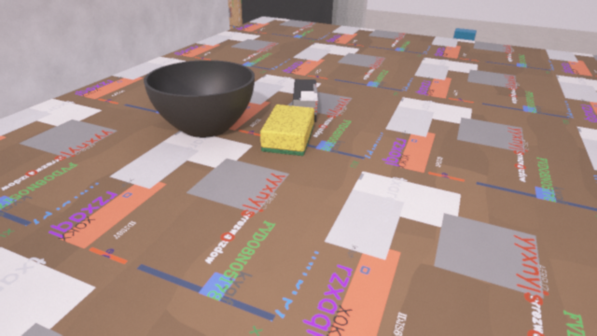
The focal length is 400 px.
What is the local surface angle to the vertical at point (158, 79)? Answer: Around 9°.
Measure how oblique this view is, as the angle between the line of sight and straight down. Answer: Around 58°.
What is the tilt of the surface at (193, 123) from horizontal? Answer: Around 60°.
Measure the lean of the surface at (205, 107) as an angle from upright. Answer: Around 11°.
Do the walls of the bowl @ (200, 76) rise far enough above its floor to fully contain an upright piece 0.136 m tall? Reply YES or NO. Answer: NO.
